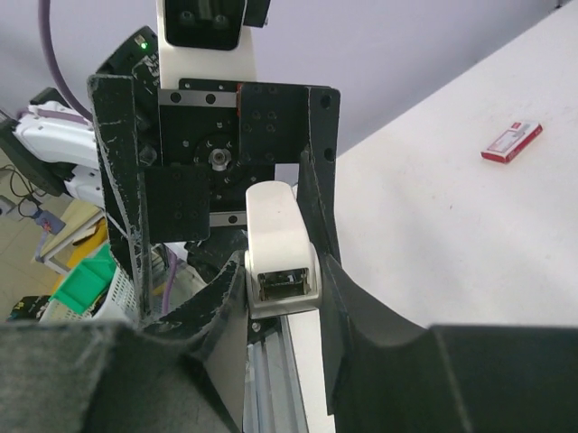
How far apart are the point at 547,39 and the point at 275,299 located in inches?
28.33

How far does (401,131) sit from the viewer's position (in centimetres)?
65.8

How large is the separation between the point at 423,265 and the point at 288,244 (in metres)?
0.353

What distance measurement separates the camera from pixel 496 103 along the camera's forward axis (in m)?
0.555

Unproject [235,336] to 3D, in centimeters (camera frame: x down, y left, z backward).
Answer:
(3.1, 1.4, -9.1)

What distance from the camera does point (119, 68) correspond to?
24.2 centimetres

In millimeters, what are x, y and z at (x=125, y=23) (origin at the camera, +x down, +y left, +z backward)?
(-343, 290, -610)

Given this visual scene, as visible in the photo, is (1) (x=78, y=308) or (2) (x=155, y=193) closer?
(2) (x=155, y=193)

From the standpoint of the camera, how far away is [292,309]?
5.04 inches

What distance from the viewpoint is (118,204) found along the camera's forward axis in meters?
0.173

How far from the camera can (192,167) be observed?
21.1 cm

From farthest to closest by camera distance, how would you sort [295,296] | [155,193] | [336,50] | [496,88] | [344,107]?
[344,107] > [336,50] > [496,88] > [155,193] > [295,296]

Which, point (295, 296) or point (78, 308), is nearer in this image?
point (295, 296)

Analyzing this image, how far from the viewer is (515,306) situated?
1.119ft

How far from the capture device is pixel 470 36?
0.714 meters

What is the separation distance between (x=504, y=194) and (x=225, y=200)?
0.366 m

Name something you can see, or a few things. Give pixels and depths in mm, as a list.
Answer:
- staples (511, 142): 467 mm
- white stapler (275, 225): 134 mm

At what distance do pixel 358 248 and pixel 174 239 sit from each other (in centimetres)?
34.4
